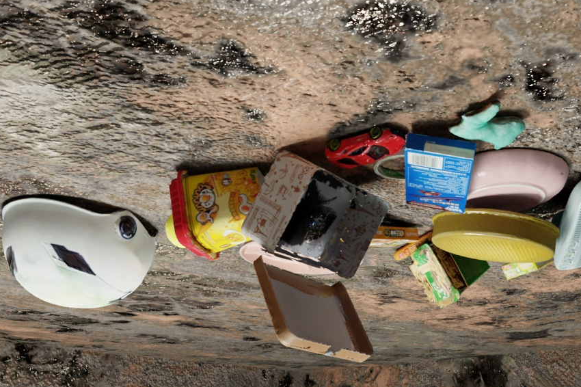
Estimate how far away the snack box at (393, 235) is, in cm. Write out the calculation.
Edge pixels: (373, 236), (420, 235)
Physical span: about 8.3 cm
Span in the image = sqrt((420 - 373)^2 + (236 - 235)^2) = 47 px
Focal length: about 630 px
Distance = focal length * physical span / span in the image = 630 * 8.3 / 47 = 111.3 cm
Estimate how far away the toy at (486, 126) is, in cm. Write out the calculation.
Edge pixels: (449, 129), (525, 126)
Physical span: about 9.0 cm
Span in the image = sqrt((525 - 449)^2 + (129 - 126)^2) = 76 px
Distance = focal length * physical span / span in the image = 630 * 9.0 / 76 = 74.6 cm
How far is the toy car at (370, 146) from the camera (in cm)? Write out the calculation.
Edge pixels: (327, 159), (402, 136)
Physical span: about 9.9 cm
Span in the image = sqrt((402 - 327)^2 + (159 - 136)^2) = 78 px
Distance = focal length * physical span / span in the image = 630 * 9.9 / 78 = 80.0 cm
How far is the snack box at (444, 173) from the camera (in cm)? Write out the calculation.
Edge pixels: (441, 138), (431, 207)
Physical span: about 9.2 cm
Span in the image = sqrt((441 - 431)^2 + (207 - 138)^2) = 70 px
Distance = focal length * physical span / span in the image = 630 * 9.2 / 70 = 82.8 cm
